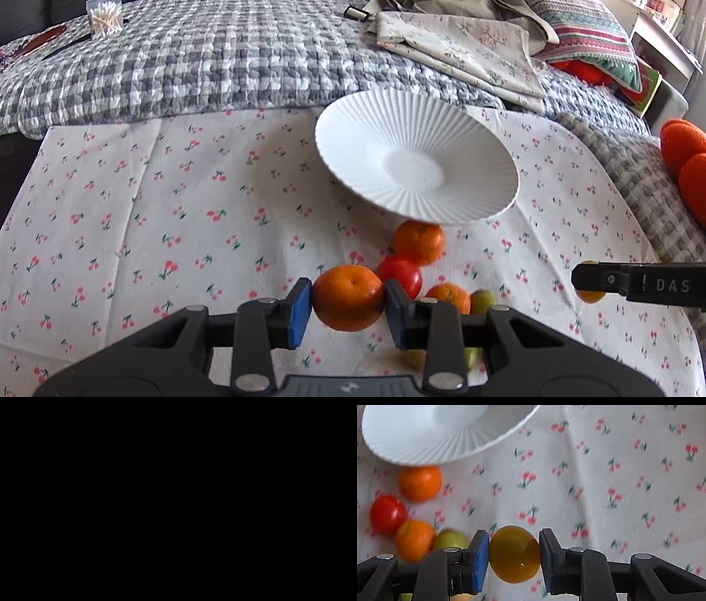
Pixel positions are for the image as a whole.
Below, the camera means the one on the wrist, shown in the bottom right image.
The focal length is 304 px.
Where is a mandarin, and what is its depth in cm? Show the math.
Position in the image: (420, 483)
Endpoints: (420, 466), (421, 502)
Size in pixels = sqrt((421 - 420)^2 + (502 - 466)^2) = 36 px
Real size ≈ 3.3 cm
Depth = focal length * real size / size in pixels = 304 * 3.3 / 36 = 27.9 cm
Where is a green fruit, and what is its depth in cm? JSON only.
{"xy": [450, 539], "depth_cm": 22.6}
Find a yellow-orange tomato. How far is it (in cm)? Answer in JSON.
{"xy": [514, 560], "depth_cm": 12.8}
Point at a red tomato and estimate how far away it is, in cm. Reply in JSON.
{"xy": [388, 514], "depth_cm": 24.8}
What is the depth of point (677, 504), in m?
0.22
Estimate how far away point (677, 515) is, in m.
0.22
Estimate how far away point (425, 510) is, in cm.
27.2
